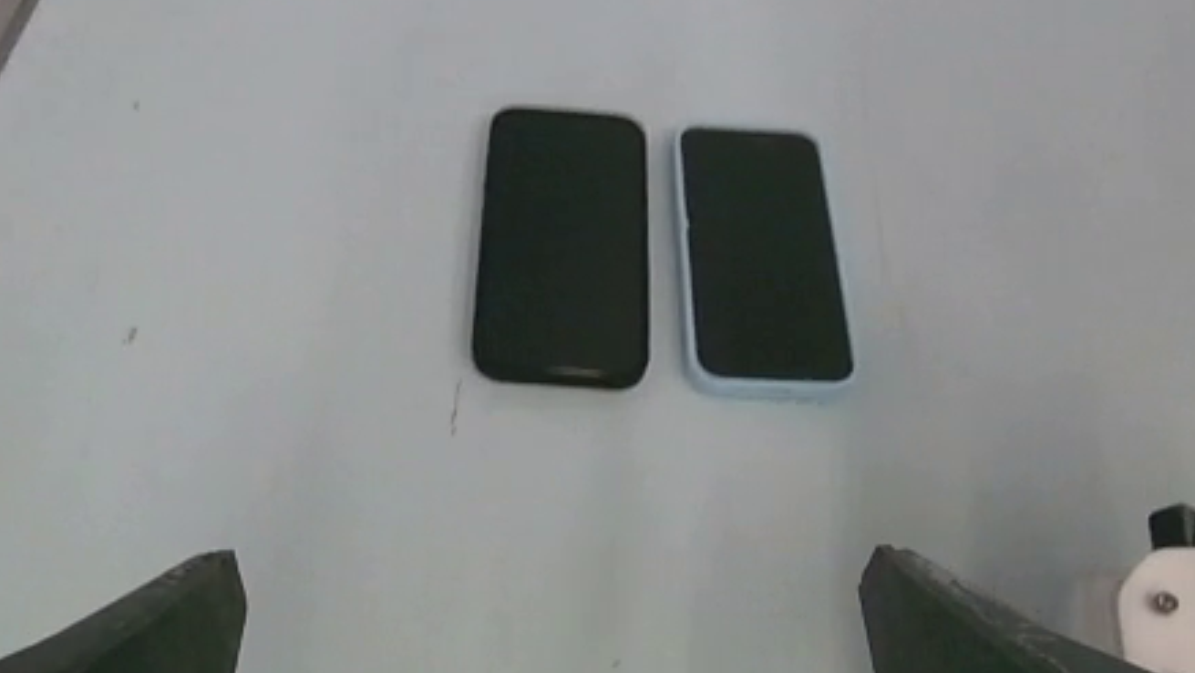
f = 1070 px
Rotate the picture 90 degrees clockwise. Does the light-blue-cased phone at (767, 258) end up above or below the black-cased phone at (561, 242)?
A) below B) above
A

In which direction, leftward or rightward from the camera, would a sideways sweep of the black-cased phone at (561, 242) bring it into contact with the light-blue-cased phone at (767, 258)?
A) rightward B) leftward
A

